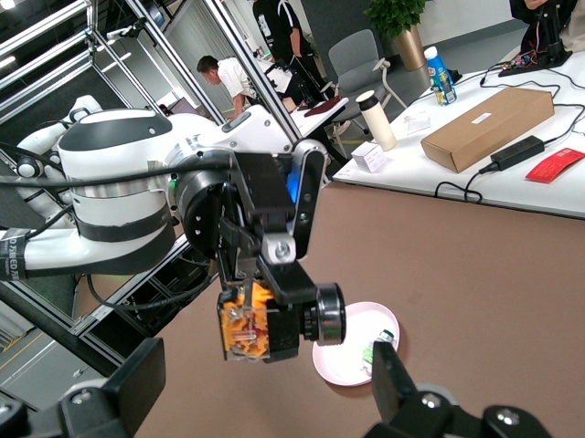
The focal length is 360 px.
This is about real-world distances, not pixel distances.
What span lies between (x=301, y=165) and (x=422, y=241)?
626 millimetres

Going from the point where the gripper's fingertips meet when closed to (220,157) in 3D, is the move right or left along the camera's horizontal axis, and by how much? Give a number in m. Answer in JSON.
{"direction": "left", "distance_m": 0.055}

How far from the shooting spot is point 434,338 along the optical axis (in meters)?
0.626

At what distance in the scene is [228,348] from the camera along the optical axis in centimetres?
25.0

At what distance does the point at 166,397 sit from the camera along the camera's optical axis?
2.914 feet

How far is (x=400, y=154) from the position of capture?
4.011 ft

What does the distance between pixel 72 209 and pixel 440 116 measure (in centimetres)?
123.8

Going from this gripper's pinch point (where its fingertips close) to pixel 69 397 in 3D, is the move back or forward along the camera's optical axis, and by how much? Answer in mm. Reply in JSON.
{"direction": "back", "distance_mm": 58}

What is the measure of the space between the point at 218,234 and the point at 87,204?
141 mm

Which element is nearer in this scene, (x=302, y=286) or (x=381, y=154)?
(x=302, y=286)

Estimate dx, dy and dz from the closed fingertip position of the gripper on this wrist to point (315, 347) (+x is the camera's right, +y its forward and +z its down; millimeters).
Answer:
(54, 567, 203)

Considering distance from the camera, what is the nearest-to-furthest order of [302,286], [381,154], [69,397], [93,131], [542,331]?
[69,397] < [302,286] < [93,131] < [542,331] < [381,154]

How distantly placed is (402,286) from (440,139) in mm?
509

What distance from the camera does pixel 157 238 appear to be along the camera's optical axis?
39.2cm

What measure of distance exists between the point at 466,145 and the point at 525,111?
0.175 m

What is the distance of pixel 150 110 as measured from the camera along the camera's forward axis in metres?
0.361

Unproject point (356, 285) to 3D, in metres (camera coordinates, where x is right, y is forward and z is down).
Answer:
(0.147, 0.837, 0.153)

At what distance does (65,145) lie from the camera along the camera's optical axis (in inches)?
12.70

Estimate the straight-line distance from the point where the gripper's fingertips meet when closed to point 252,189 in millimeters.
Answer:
128

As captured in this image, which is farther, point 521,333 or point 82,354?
point 82,354

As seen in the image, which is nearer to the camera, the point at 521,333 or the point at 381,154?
the point at 521,333

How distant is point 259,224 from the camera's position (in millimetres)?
254

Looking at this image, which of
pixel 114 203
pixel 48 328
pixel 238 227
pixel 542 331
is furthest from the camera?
pixel 48 328

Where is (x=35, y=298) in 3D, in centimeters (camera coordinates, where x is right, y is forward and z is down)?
(-117.4, 158.4, 35.5)

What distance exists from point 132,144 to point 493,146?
93.5 cm

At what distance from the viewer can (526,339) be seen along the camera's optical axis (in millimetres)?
543

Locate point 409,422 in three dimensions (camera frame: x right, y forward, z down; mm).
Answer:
(31, 95, 55)
